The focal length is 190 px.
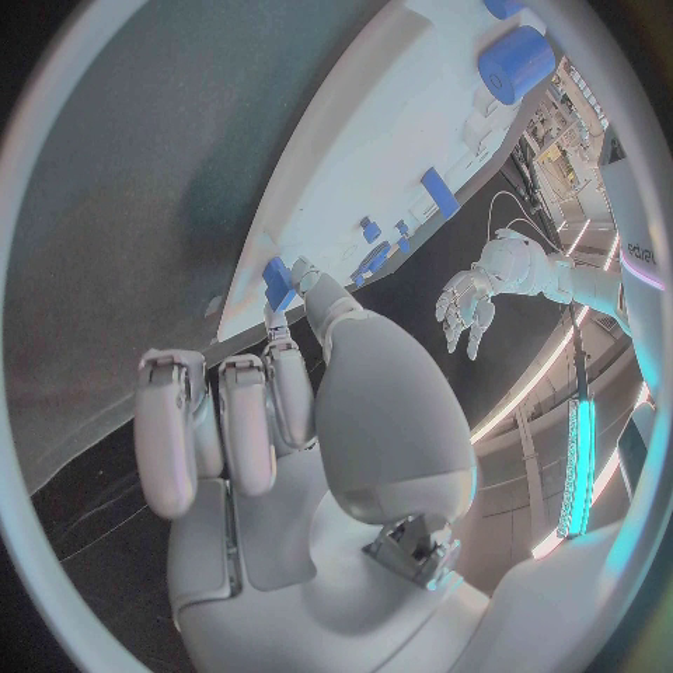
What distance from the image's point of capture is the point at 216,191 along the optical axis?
61 millimetres

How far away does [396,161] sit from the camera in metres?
0.09

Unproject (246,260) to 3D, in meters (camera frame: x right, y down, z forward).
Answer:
(-0.049, -0.036, 0.102)

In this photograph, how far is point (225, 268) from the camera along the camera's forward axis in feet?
0.34

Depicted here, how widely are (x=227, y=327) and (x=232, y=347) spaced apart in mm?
70

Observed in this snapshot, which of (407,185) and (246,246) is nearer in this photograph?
(246,246)

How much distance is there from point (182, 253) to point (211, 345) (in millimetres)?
123

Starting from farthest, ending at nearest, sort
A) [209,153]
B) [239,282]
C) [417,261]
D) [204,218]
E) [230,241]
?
1. [417,261]
2. [239,282]
3. [230,241]
4. [204,218]
5. [209,153]

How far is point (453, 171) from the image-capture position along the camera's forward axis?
18.8cm

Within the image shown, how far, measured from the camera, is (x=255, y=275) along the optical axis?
0.413 ft

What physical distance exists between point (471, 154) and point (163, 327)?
1.212ft

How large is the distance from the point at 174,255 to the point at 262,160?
54 mm

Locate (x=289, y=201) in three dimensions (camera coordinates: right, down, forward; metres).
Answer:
(-0.019, -0.051, 0.080)

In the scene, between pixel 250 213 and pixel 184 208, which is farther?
pixel 250 213

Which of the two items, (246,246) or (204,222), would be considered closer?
(204,222)

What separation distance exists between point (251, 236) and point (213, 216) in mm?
25

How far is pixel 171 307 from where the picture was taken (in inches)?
3.60

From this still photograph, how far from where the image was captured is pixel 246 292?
0.14m

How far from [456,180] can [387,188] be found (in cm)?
21.9

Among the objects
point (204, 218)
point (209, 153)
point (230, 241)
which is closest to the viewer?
point (209, 153)

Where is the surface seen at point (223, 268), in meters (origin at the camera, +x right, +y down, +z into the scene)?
(-0.066, -0.034, 0.104)

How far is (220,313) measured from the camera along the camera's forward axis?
0.466ft

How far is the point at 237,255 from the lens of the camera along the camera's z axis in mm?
105
